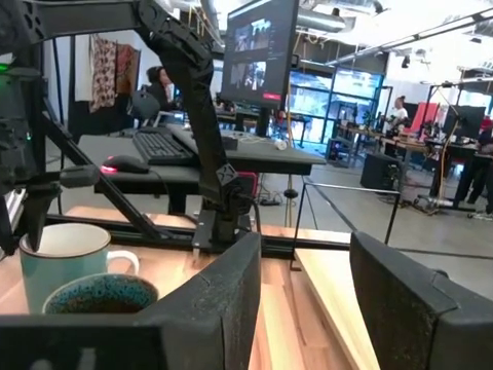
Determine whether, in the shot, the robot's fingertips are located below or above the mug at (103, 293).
In the shot, the robot's fingertips are above the mug at (103, 293).

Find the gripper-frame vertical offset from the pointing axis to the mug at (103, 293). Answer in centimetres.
The gripper's vertical error to the mug at (103, 293), expressed in its own frame, is 17.5 cm down.

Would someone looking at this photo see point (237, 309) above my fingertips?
No.

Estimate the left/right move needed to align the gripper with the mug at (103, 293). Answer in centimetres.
With respect to the gripper tips, the lateral displacement of the mug at (103, 293) is 19.8 cm to the left.

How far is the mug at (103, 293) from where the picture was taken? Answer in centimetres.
The z-distance from the camera to the mug at (103, 293) is 35.5 cm.

